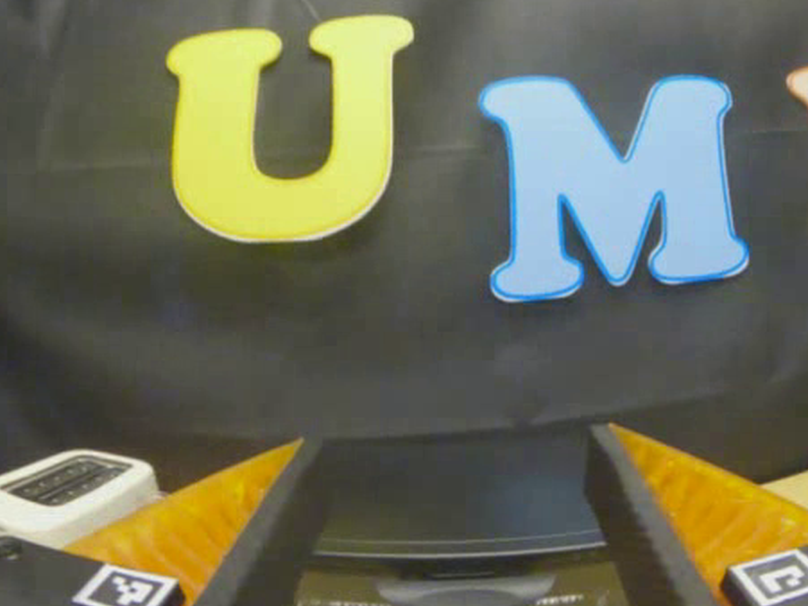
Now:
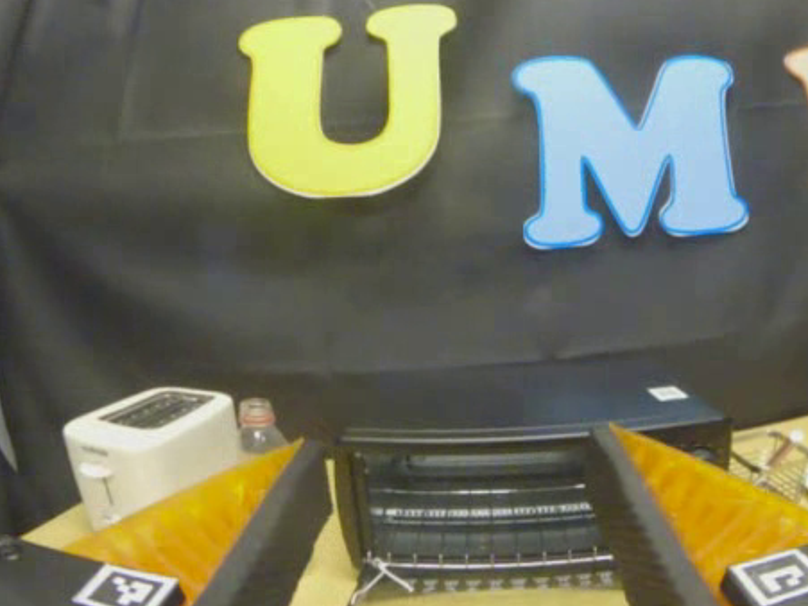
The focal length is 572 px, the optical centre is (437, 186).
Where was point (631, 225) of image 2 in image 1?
[616, 272]
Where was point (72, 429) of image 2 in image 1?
out of view
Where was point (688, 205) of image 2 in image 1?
[681, 247]
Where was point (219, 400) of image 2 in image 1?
[138, 469]
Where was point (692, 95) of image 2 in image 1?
[684, 122]
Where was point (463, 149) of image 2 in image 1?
[421, 185]
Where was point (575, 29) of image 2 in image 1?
[552, 47]
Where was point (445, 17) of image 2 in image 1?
[400, 30]
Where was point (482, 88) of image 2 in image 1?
[445, 114]
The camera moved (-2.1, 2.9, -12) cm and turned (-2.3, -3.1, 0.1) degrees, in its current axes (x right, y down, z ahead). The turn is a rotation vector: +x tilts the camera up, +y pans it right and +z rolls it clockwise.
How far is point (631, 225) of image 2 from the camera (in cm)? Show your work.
In image 1: (616, 272)
Lens distortion: too large to triangulate
Depth ≈ 79.3 cm
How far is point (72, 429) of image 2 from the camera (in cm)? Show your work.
In image 1: out of view, so can't triangulate
Depth ≈ 44.9 cm
